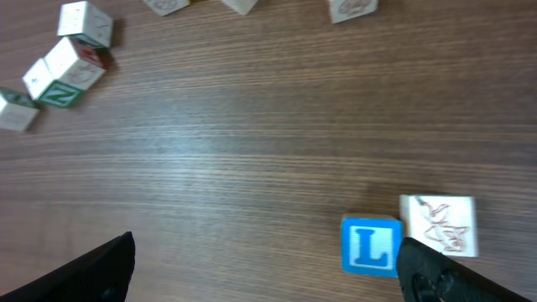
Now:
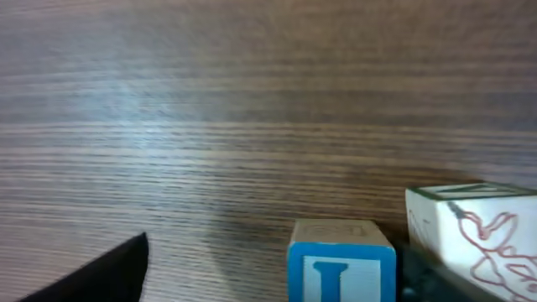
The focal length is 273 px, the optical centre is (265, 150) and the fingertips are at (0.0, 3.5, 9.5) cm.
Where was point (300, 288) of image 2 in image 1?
[349, 242]
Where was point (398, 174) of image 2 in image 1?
[400, 188]
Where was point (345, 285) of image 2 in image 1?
[372, 241]
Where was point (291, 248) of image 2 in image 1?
[343, 222]
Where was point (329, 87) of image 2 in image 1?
[357, 136]
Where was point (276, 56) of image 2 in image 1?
[325, 117]
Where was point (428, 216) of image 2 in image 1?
[406, 205]
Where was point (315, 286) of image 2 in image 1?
[357, 242]
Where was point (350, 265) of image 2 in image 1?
[376, 231]
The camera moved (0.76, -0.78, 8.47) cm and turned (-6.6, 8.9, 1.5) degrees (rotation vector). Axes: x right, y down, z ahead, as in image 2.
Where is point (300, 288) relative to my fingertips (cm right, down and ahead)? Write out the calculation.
Same point in image 1: (349, 242)
Lens distortion: small
Without the rotation = (349, 242) rotated by (6.6, -8.9, -1.5) degrees = (304, 204)
Parallax in y = 204 - 288 = -84 px
Pixels from centre = 204 - 150 = 54 px
Depth = (focal length × move down - pixels from centre × move ahead) / parallax = (273 × (-0.78) - 54 × 8.47) / (-84) = (-212.94 - 457.38) / (-84) = -670.32 / (-84) = 8.0 cm
Right of the camera = (x - centre x) × depth / focal length = (300 - 265) × 8.0 / 273 = 1.0 cm
Down from the camera = (y - centre y) × depth / focal length = (288 - 150) × 8.0 / 273 = 4.0 cm
From the fingertips = (right, down, depth) - fingertips = (1.0, 4.0, 8.0) - (0.0, 3.5, 9.5) = (1.0, 0.5, -1.5) cm
Is that point where the fingertips would close? yes
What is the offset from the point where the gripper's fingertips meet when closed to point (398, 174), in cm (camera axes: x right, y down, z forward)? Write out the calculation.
Same point in image 1: (400, 188)
Lens distortion: small
Without the rotation = (400, 188) rotated by (6.6, -8.9, -1.5) degrees = (350, 152)
Parallax in x = 350 - 398 = -48 px
Pixels from centre = 350 - 265 = 85 px
Depth = (focal length × move right - pixels from centre × move ahead) / parallax = (273 × 0.76 - 85 × 8.47) / (-48) = (207.48 - 719.95) / (-48) = -512.47 / (-48) = 10.7 cm
Right of the camera = (x - centre x) × depth / focal length = (398 - 265) × 10.7 / 273 = 5.2 cm
Down from the camera = (y - centre y) × depth / focal length = (174 - 150) × 10.7 / 273 = 0.9 cm
From the fingertips = (right, down, depth) - fingertips = (5.2, 0.9, 10.7) - (0.0, 3.5, 9.5) = (5.2, -2.6, 1.2) cm
Is that point where the fingertips would close? no
